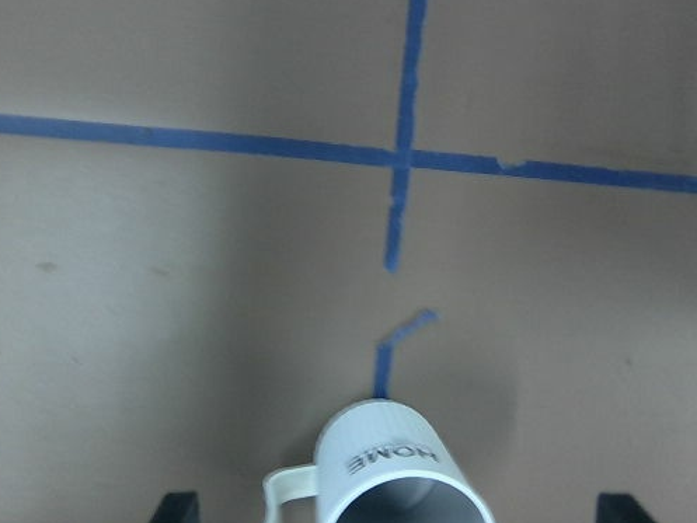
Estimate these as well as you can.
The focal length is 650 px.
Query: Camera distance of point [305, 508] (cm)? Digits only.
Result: 43.2
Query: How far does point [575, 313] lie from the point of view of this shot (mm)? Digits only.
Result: 429
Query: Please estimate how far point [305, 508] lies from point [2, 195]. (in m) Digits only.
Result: 0.276
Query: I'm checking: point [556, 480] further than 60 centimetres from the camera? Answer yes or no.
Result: No.
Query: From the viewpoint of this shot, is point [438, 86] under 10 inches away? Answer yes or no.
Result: No.
